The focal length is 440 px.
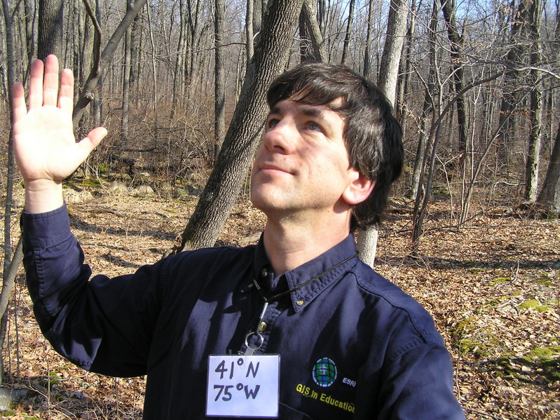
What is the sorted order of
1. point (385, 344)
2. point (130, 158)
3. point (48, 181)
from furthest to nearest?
point (130, 158), point (48, 181), point (385, 344)

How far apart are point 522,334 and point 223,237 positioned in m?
5.85

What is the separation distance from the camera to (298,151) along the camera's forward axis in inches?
58.5

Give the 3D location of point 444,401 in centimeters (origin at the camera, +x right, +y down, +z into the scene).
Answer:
(40, 47, 108)

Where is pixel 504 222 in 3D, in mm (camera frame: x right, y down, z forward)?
(4957, 279, 9762)

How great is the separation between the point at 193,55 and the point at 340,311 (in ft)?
67.8

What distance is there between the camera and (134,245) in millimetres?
8424

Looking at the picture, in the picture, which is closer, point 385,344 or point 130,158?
point 385,344

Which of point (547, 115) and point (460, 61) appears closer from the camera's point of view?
point (460, 61)

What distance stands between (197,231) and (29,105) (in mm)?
4055

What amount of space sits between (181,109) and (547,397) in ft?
41.9

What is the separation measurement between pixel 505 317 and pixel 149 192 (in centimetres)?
1051

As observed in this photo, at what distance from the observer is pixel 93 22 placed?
7.89 feet

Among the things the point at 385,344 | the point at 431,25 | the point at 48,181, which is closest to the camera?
the point at 385,344

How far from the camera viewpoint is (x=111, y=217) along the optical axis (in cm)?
1025

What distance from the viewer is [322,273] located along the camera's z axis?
1.39 meters

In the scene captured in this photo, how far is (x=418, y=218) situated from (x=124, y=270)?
202 inches

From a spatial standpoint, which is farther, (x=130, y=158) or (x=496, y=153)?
(x=130, y=158)

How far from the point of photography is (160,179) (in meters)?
13.5

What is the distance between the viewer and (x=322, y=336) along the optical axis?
127 cm

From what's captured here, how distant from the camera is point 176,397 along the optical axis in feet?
4.47

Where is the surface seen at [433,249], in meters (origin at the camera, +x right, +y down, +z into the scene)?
(2.85, 0.73, 8.21)

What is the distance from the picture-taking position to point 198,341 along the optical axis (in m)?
1.39
